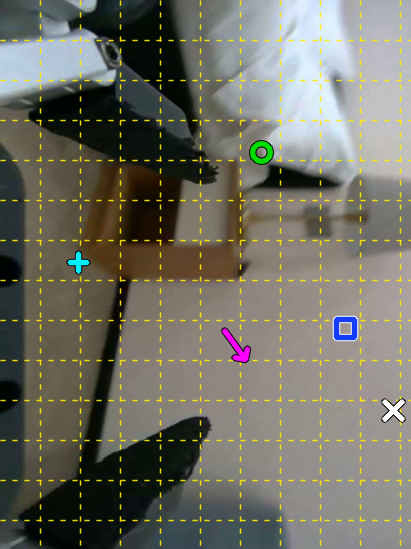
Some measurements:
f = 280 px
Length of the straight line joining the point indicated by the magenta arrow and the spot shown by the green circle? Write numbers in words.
Eighty-seven centimetres
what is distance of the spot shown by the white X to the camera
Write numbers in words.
One hundred four centimetres
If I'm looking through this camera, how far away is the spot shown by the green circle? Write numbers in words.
One hundred seventeen centimetres
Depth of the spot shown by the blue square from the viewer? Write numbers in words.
One hundred seventeen centimetres
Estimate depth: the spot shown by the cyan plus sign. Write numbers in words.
One hundred four centimetres
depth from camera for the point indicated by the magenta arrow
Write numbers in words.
One hundred fifteen centimetres
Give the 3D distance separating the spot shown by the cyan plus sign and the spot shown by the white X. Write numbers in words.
One hundred five centimetres
